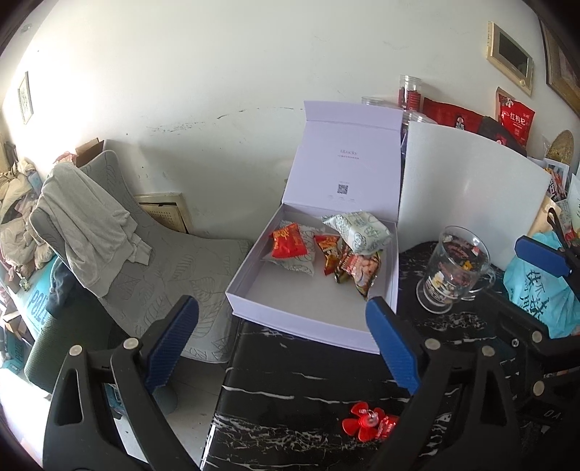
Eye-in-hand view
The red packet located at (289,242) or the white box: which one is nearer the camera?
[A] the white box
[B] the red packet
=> B
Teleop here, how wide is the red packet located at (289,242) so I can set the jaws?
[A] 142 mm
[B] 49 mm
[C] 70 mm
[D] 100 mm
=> B
